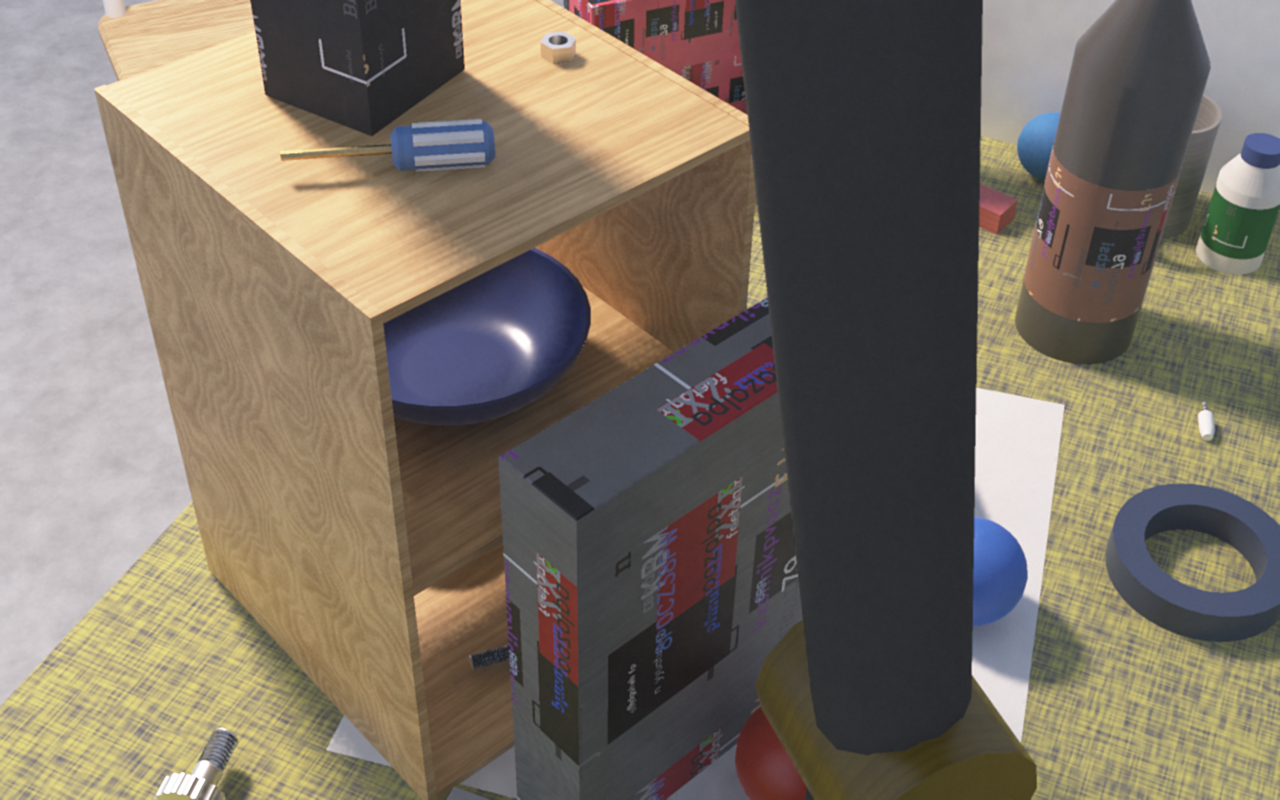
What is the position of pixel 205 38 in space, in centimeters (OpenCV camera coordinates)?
(-60.3, -50.2, 223.6)

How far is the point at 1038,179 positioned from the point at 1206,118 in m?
0.146

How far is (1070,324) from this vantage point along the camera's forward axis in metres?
1.172

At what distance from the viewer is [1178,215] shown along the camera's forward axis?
1300 mm

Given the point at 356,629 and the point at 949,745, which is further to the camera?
the point at 356,629

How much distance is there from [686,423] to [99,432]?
1764 mm

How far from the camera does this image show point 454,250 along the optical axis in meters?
0.701

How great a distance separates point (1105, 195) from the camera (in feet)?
3.594

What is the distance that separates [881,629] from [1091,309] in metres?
0.621

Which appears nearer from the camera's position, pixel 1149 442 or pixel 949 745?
pixel 949 745

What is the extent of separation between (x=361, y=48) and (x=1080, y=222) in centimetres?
57.9

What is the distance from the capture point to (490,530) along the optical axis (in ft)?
2.668

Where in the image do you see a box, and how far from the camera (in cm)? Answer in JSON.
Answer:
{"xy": [648, 571], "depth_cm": 75.7}

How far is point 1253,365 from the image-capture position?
3.924 feet

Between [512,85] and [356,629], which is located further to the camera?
[356,629]

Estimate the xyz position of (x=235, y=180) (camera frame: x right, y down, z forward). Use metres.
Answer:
(-0.185, -0.100, 0.737)

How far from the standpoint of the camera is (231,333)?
799 mm

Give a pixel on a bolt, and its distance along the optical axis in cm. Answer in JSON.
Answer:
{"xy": [202, 771], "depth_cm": 88.2}

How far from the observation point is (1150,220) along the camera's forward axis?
1.112 meters
